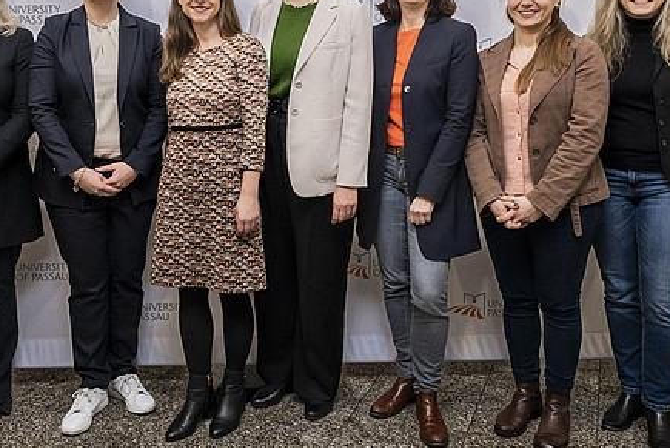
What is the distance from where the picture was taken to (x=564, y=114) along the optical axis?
2635 millimetres

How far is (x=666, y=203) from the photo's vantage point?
2731 millimetres

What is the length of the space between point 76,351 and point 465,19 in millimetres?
1868

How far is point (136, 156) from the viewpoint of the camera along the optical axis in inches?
106

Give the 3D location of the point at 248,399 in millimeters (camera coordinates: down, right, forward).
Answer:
(604, -307, 3036)

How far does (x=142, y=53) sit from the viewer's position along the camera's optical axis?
2.70m

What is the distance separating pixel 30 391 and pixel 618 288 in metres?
2.08

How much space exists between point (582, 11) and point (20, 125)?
2124mm

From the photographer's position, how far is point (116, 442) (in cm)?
275

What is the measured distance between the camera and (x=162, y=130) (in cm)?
273

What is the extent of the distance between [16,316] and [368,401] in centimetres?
127

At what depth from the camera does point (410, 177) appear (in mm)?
2736

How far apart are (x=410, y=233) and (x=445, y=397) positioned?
74cm

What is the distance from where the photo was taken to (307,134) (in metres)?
2.66

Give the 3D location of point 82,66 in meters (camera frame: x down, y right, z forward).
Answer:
(-0.50, -0.81, 2.65)

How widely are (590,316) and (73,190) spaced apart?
2129mm

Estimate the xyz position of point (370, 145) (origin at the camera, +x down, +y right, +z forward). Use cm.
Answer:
(-26, 11, 279)

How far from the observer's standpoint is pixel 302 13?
2729 mm
